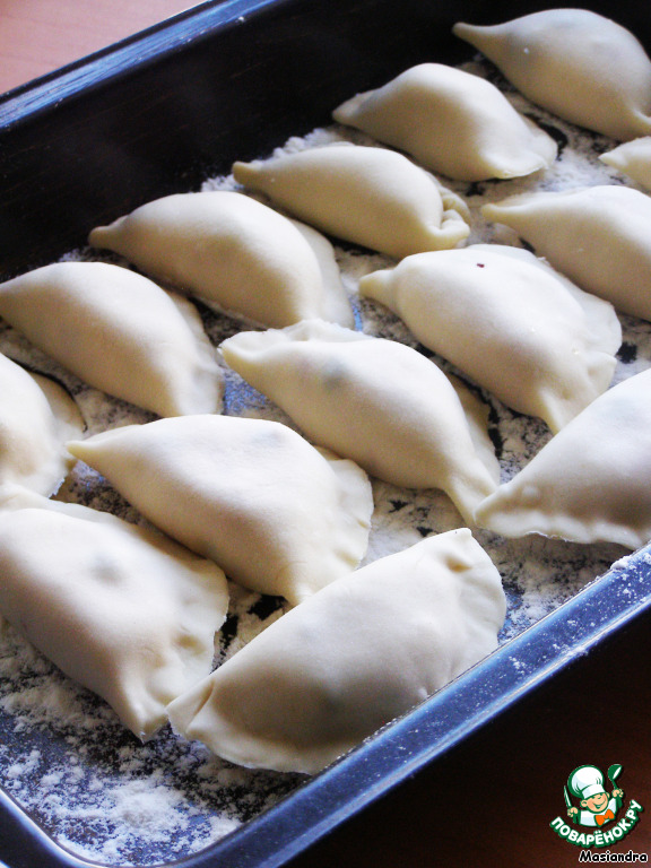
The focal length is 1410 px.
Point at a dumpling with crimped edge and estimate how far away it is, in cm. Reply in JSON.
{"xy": [349, 659], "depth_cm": 32.8}
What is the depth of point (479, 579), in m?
0.354
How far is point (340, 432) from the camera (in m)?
0.392
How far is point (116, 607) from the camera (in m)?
0.347
